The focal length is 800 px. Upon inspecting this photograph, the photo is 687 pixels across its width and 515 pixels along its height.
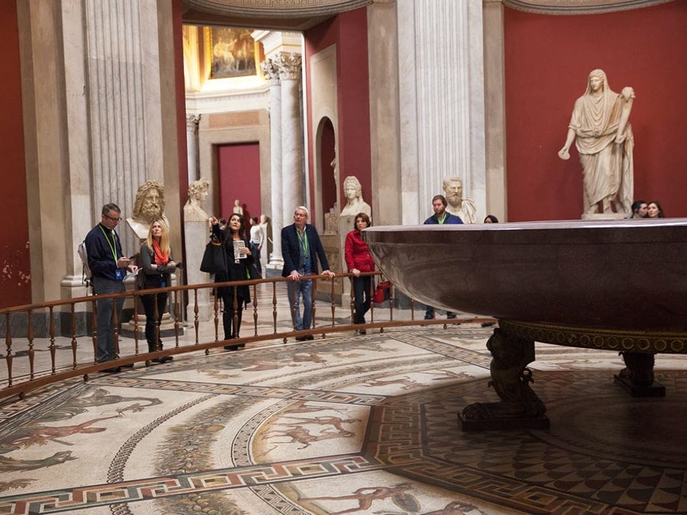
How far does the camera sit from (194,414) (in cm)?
504

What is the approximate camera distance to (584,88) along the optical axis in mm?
12496

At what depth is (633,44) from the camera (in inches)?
490

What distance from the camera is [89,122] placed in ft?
30.1

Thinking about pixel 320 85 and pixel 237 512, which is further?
pixel 320 85

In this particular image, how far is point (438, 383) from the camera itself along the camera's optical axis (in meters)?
5.81

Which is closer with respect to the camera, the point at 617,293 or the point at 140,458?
the point at 617,293

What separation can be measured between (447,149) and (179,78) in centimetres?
388

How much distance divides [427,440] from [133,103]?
21.2ft

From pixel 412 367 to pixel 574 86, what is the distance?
7719mm

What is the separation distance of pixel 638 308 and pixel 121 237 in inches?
280

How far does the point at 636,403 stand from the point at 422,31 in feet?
24.2

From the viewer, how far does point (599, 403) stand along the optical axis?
16.5 feet

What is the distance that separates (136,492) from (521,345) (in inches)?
85.6

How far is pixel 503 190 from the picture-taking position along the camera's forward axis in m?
12.3

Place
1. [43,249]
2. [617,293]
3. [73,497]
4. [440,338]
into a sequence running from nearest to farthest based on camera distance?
[617,293], [73,497], [440,338], [43,249]

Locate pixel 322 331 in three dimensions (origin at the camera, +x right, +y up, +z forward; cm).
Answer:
(-21, -75, 807)

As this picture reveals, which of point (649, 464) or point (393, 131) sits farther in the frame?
point (393, 131)

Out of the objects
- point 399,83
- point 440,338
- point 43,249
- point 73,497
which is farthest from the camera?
point 399,83

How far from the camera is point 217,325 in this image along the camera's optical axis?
24.6 ft

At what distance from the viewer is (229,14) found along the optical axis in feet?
40.5

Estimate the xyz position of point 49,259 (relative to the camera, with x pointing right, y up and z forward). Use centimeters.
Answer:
(-351, -2, 953)

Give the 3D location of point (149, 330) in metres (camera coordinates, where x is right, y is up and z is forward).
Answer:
(-1.73, -0.65, 7.14)
